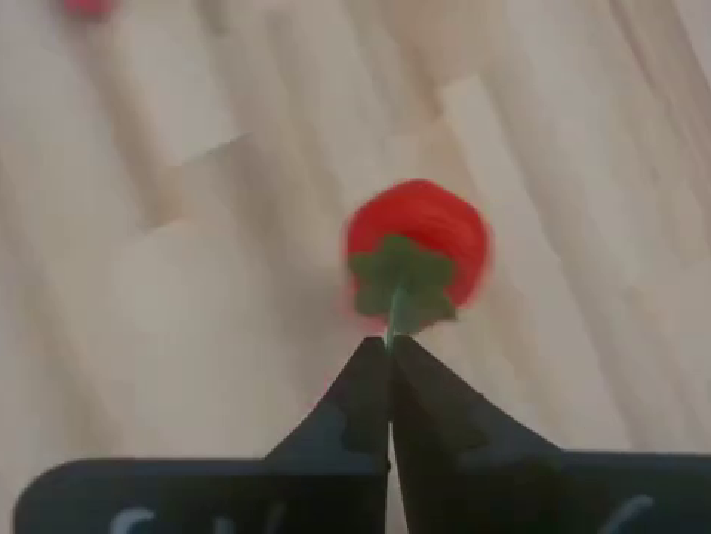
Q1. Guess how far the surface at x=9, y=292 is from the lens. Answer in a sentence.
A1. The scene depth at the surface at x=9, y=292 is 0.255 meters.

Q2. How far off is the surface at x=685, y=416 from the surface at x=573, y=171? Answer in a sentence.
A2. The distance of the surface at x=573, y=171 from the surface at x=685, y=416 is about 0.128 meters.

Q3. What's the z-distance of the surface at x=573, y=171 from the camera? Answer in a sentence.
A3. From the viewpoint of this photo, the surface at x=573, y=171 is 0.229 meters away.

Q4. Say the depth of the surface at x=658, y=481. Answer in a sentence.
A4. The camera is separated from the surface at x=658, y=481 by 0.035 meters.

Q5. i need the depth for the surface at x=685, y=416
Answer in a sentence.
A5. The depth of the surface at x=685, y=416 is 0.229 meters.

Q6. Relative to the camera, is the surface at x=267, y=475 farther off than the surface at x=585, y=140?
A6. no

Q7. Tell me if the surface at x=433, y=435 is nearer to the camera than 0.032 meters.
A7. no

